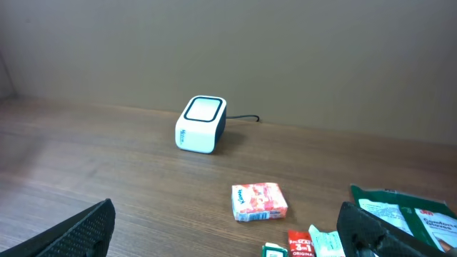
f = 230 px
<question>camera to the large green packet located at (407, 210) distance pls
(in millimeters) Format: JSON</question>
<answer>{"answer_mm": 331}</answer>
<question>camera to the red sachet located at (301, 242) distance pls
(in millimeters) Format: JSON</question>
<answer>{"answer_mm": 290}</answer>
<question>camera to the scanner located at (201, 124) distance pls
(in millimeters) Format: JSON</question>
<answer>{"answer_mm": 482}</answer>
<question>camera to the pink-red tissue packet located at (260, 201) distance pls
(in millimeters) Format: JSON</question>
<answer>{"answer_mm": 329}</answer>
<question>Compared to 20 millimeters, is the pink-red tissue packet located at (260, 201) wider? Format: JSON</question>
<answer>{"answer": true}</answer>
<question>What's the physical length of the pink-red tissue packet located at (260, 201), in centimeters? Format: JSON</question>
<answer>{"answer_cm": 7.5}</answer>
